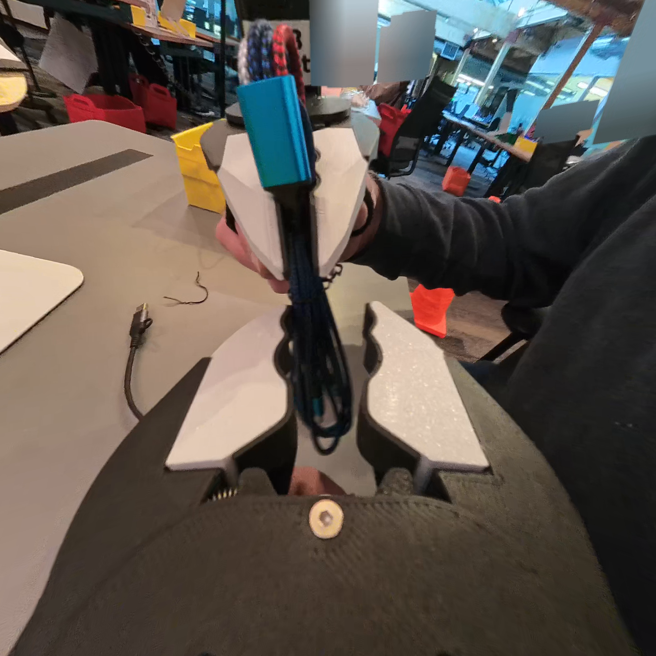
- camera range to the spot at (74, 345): 0.26 meters
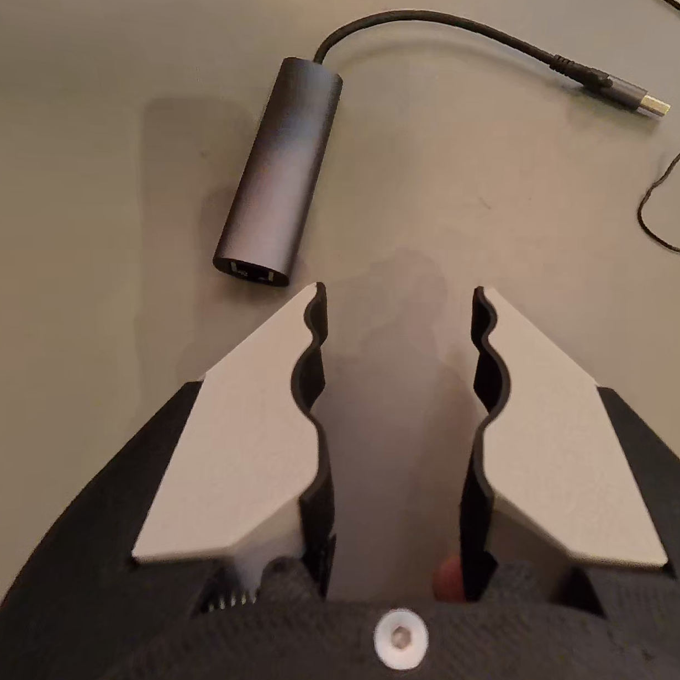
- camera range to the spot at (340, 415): 0.16 meters
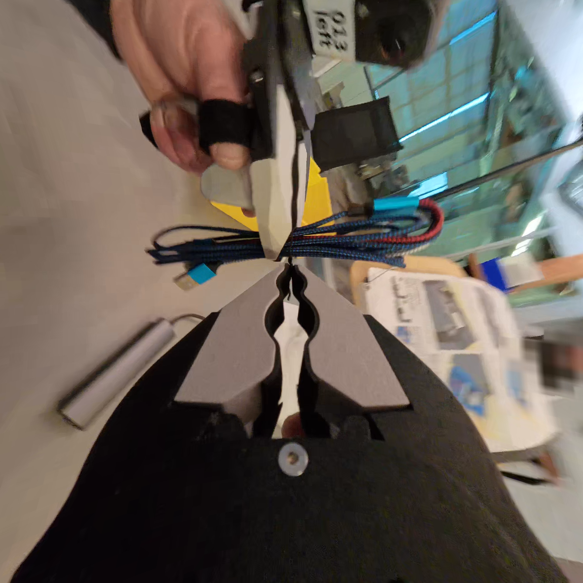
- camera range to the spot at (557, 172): 2.88 meters
